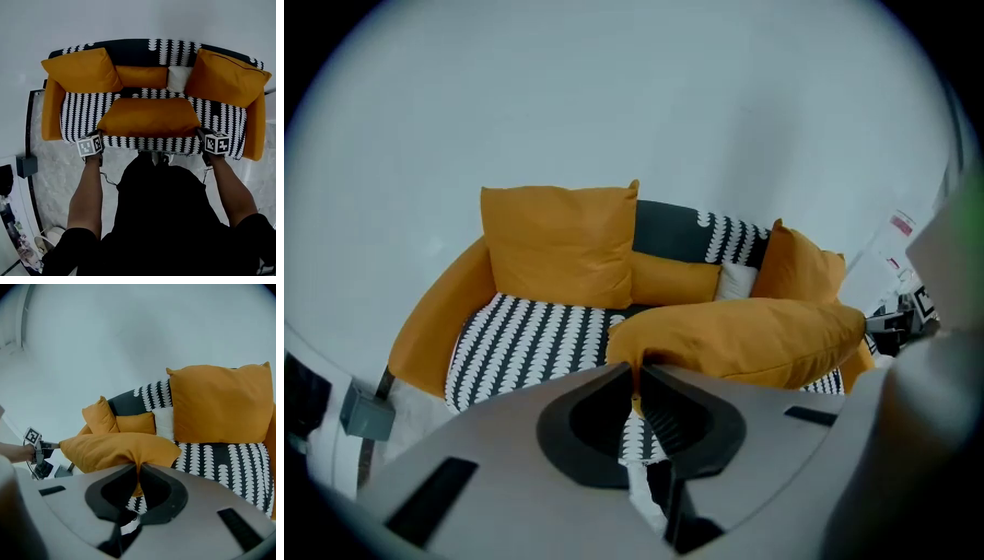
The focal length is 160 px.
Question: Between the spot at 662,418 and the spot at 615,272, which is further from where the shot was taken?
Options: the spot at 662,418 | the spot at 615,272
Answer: the spot at 615,272

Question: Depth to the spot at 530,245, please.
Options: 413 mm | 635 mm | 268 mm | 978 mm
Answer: 413 mm

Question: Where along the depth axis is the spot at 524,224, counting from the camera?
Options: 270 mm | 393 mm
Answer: 393 mm

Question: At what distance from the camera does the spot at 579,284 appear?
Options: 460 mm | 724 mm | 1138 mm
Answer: 460 mm

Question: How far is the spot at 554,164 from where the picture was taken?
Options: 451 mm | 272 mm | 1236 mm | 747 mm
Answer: 451 mm

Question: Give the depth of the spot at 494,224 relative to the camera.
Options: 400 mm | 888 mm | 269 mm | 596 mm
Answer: 400 mm

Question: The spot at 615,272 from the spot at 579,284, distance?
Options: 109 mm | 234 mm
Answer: 109 mm

